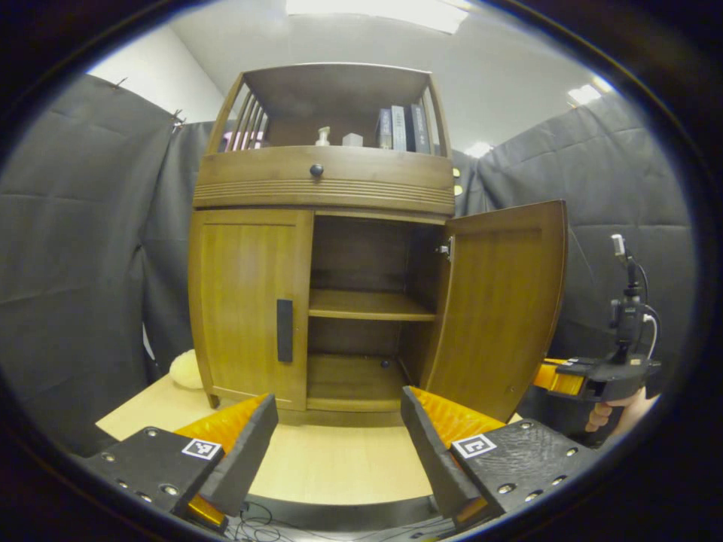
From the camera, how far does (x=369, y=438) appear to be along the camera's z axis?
49.1 centimetres

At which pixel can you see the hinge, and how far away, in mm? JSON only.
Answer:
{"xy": [444, 248], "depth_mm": 481}

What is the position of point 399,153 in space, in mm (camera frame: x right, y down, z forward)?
(91, -296, 473)

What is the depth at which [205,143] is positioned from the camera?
979 mm

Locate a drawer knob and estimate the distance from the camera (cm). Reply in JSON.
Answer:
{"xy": [317, 169], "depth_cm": 44.3}

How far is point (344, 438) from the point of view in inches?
19.02

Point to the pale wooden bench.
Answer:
[337,467]

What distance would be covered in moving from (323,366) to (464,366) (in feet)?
1.827

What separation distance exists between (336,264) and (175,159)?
1.178 metres

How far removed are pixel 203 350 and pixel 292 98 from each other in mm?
1018

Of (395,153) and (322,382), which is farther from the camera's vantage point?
(322,382)

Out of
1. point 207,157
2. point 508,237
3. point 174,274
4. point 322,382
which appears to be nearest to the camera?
point 508,237

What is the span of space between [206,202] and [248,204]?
0.113 m

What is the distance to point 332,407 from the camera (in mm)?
548

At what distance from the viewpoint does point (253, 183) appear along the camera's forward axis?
461 millimetres

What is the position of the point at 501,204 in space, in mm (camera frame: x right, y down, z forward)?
(787, -413, 1126)

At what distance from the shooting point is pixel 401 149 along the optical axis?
0.604m

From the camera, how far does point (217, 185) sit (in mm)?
456

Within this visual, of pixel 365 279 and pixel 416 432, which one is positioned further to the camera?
pixel 365 279

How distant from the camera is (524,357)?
233 millimetres

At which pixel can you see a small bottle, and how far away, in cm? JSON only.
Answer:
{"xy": [323, 136], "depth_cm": 69.5}
